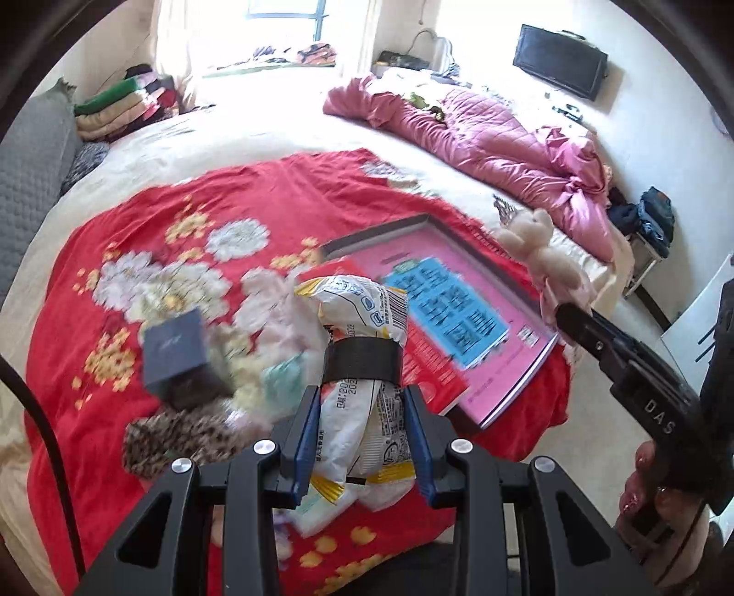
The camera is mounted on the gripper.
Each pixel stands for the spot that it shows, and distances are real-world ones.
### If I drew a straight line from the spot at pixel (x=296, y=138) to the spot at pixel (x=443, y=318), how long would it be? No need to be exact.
77 cm

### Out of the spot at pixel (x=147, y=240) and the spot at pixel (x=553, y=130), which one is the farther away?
the spot at pixel (x=553, y=130)

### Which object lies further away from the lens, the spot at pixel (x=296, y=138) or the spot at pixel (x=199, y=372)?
the spot at pixel (x=296, y=138)

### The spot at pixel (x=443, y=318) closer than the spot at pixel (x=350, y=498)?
no

